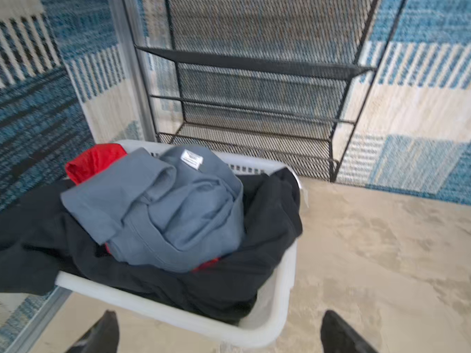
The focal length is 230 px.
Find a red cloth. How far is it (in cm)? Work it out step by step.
Pixel: (93, 160)
Edges: (68, 176), (120, 145)
Span in pixels = sqrt((120 - 68)^2 + (176 - 145)^2) = 61 px
Real span: about 9.3 cm
Distance from the camera = focal length * real span / span in pixels = 230 * 9.3 / 61 = 35.1 cm
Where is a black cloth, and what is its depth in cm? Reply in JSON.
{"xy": [43, 245], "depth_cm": 24.7}
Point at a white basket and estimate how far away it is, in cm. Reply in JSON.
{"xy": [173, 314], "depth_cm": 21.7}
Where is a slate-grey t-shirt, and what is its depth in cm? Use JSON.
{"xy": [165, 209], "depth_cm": 27.5}
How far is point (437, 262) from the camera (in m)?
0.366
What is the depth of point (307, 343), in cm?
29.1
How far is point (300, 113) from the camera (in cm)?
46.2
